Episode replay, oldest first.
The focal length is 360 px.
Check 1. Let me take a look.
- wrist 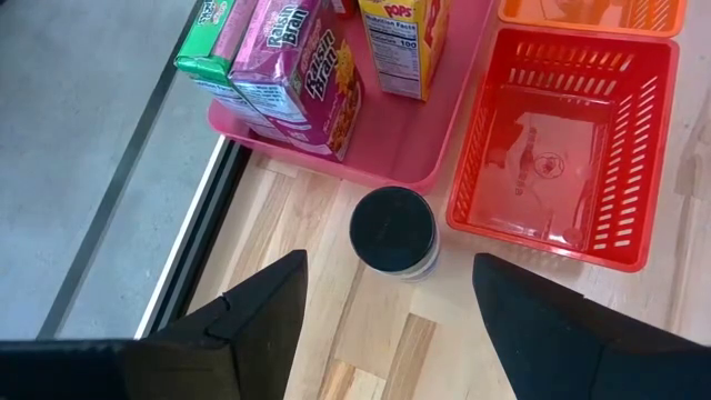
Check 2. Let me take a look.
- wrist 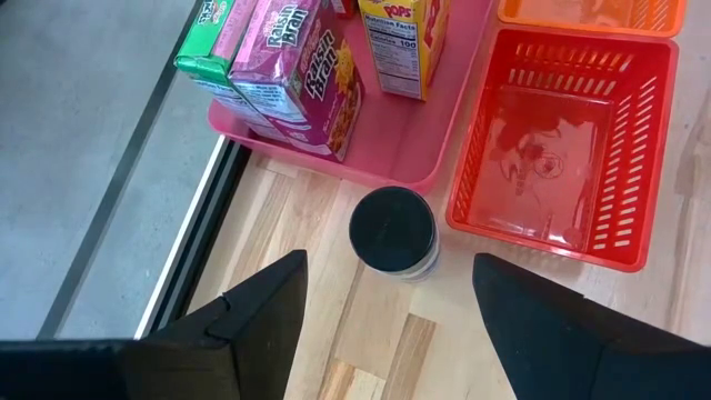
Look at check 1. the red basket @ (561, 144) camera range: 27.9 cm
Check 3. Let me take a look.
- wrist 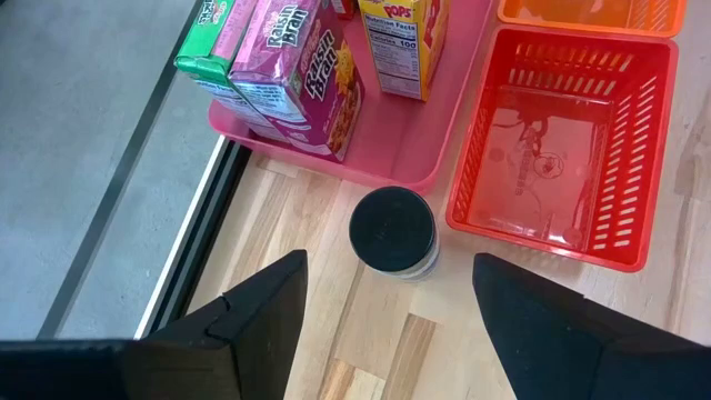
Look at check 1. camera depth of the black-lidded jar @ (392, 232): 18.2 cm
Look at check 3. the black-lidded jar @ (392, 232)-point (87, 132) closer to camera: the black-lidded jar @ (392, 232)
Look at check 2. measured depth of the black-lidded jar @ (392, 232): 18.2 cm
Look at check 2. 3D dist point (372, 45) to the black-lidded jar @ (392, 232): 14.8 cm
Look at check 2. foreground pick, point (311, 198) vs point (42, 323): point (311, 198)
